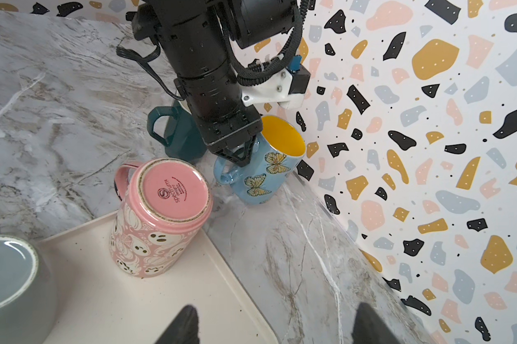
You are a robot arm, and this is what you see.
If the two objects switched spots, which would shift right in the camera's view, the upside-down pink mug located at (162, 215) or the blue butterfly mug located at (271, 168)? the upside-down pink mug
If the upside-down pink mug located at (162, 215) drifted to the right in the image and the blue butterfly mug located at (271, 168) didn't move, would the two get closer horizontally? yes
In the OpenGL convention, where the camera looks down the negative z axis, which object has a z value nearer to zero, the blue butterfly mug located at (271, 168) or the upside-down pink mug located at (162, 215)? the upside-down pink mug
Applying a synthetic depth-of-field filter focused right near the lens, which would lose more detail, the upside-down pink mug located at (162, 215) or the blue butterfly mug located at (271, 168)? the blue butterfly mug
